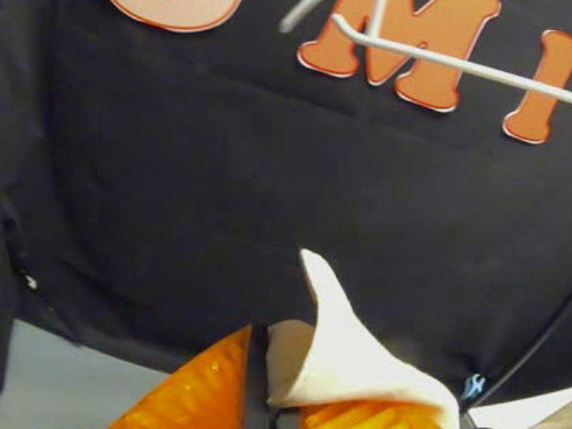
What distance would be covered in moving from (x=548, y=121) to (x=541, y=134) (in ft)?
0.112

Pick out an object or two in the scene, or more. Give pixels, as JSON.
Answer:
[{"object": "cream garment", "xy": [339, 349]}]

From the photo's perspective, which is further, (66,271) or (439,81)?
(66,271)

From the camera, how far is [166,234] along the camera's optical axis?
0.960 meters

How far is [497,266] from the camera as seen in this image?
3.234 ft

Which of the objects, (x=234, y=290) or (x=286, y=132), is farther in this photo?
(x=234, y=290)

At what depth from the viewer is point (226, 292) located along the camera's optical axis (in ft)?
3.430

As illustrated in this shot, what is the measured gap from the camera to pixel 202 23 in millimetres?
684

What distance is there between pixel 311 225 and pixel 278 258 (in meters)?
0.121

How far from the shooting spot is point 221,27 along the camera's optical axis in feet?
2.333

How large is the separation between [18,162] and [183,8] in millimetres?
577

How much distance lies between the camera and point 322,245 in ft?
3.269

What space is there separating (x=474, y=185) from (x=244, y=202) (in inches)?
19.83

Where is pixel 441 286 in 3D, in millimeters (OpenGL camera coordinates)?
(388, -218, -1041)

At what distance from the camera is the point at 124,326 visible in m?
1.112

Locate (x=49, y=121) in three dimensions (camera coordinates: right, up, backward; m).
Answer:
(-0.531, 0.215, -0.854)

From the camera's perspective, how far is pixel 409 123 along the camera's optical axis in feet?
2.750

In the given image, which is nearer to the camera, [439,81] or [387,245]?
[439,81]
